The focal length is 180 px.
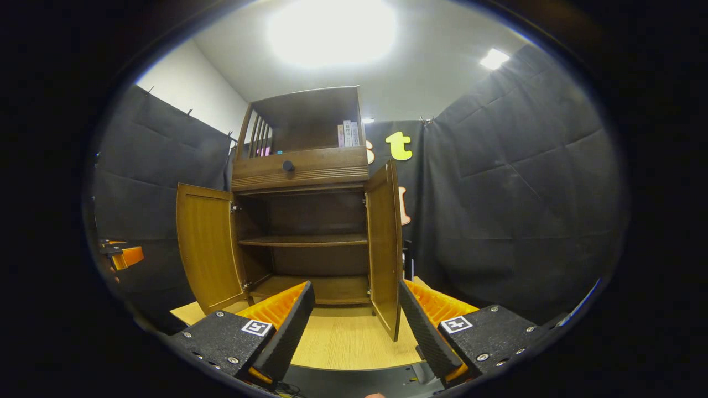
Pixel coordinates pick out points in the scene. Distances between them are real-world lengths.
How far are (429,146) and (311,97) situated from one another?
3.118ft

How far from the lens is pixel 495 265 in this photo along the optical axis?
553 millimetres

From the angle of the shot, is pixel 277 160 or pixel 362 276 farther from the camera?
pixel 362 276

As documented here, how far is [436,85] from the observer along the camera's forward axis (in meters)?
1.616

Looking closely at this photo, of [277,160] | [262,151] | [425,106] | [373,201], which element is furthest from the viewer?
[425,106]

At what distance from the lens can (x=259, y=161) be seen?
0.624 metres

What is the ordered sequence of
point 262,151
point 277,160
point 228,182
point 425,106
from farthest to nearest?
point 425,106, point 228,182, point 262,151, point 277,160

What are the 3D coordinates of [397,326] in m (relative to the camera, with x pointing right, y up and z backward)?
(0.102, -0.343, -0.326)

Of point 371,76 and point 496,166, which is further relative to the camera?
point 371,76

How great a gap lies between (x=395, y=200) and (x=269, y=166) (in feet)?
1.726

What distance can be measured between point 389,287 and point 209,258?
57.7 centimetres

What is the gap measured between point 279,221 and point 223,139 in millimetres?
1091

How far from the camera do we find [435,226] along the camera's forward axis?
1.055 metres

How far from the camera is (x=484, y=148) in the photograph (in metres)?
0.677

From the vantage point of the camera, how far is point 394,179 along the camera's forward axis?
338mm

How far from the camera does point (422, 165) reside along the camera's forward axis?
1.316 meters

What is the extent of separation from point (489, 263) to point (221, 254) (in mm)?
1107

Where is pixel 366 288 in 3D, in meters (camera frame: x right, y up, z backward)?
(0.052, -0.442, -0.722)

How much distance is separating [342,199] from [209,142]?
48.93 inches

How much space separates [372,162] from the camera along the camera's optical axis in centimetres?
136.8

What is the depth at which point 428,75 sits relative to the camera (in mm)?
1512

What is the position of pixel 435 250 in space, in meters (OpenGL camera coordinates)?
(0.510, -0.344, -1.016)
